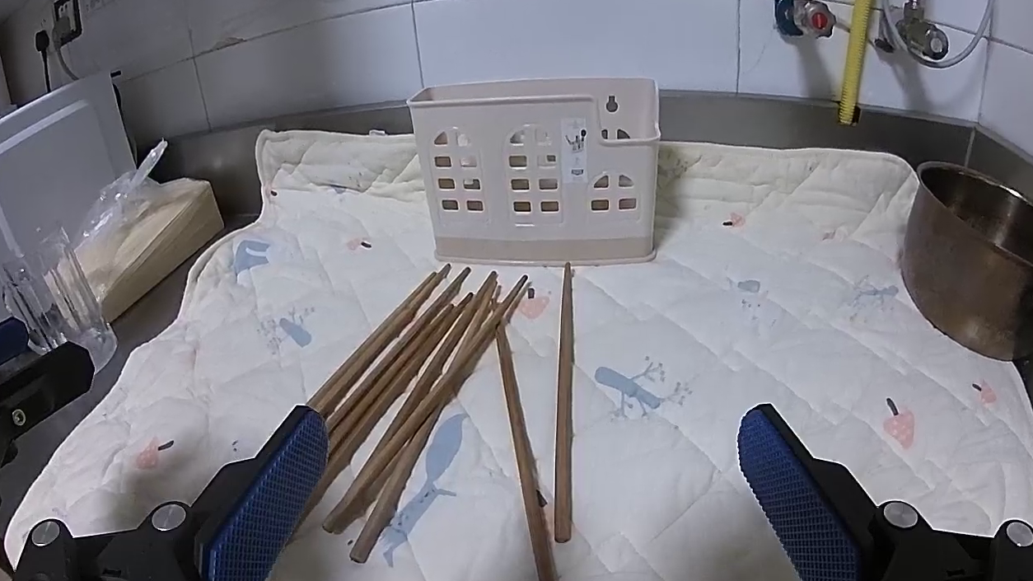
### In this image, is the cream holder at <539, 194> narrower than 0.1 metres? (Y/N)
N.

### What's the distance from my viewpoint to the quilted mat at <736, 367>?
Roughly 0.299 metres.

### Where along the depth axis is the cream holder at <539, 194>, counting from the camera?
Roughly 0.391 metres.

